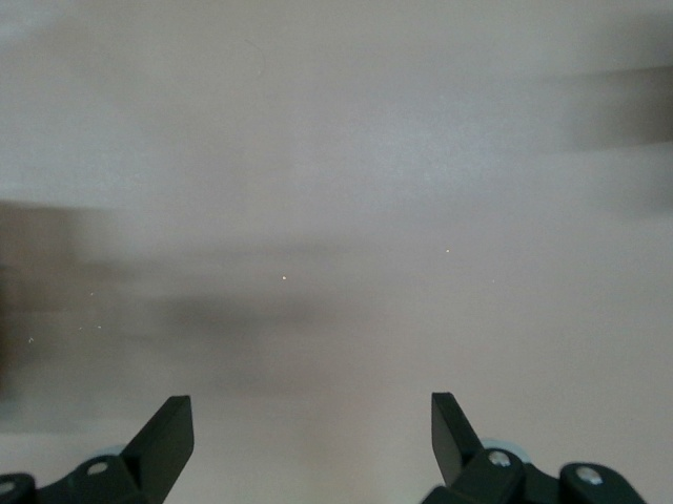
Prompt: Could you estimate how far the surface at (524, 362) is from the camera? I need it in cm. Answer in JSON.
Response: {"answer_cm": 60.9}

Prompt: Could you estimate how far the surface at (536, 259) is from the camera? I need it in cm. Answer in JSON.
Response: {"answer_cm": 58.6}

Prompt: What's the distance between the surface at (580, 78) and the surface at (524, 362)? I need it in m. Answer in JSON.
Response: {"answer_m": 0.411}

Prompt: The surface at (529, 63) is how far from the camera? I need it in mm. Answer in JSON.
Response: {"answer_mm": 548}

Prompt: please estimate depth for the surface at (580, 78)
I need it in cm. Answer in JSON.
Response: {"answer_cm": 54.6}

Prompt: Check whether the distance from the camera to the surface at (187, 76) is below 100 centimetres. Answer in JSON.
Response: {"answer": true}

